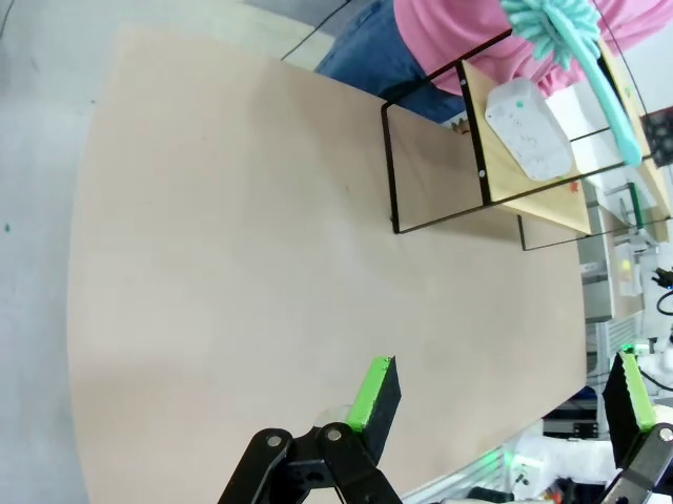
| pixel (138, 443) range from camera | 29.3 cm |
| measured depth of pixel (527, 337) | 85.4 cm |
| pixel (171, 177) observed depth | 37.0 cm |
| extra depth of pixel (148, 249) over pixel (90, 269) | 4.6 cm |
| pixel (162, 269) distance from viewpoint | 34.9 cm |
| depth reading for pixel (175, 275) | 35.7 cm |
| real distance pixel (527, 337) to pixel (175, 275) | 81.2 cm |
